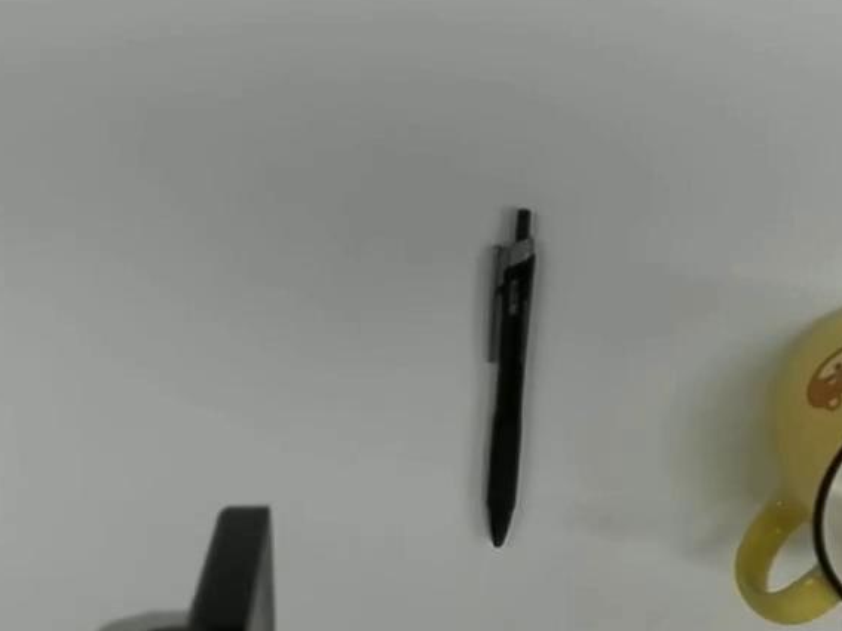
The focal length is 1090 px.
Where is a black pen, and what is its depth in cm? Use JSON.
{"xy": [516, 256], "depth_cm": 40.3}
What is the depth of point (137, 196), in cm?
41.0
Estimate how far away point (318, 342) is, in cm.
42.9
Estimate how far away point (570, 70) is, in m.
0.376
